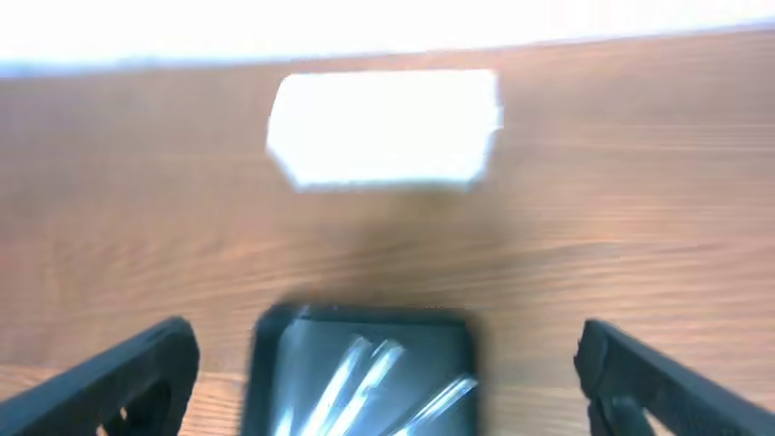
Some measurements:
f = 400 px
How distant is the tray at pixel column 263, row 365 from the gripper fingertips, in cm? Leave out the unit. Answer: 29.3
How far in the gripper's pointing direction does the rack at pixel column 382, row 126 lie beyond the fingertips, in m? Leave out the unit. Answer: 0.256
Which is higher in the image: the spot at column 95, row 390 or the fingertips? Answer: the fingertips
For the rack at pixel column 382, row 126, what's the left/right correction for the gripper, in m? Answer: 0.022 to the left
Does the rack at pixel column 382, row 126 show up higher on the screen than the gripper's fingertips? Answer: yes
